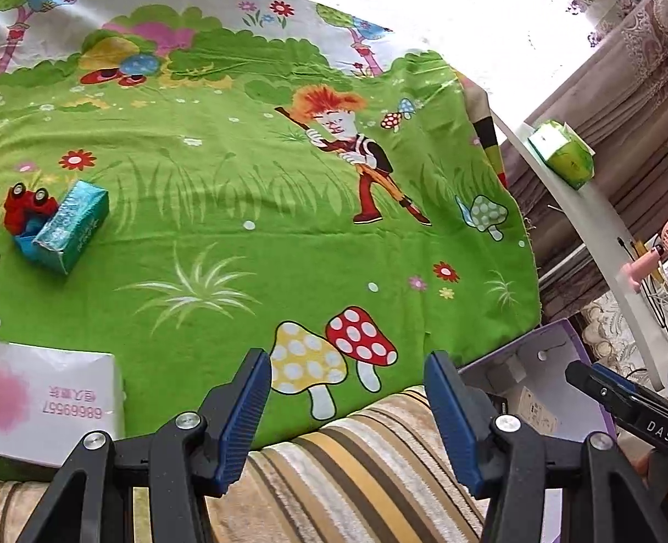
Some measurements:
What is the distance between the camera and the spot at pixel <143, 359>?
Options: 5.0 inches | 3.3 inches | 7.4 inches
7.4 inches

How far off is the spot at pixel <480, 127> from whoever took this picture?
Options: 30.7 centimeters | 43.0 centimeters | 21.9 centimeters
43.0 centimeters

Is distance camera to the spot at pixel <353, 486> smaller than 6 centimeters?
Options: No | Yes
No

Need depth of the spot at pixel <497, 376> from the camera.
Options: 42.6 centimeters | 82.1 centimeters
42.6 centimeters

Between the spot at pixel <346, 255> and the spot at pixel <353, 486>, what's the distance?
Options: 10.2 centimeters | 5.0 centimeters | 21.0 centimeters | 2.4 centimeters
21.0 centimeters

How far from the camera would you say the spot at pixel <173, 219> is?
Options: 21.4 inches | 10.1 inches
10.1 inches

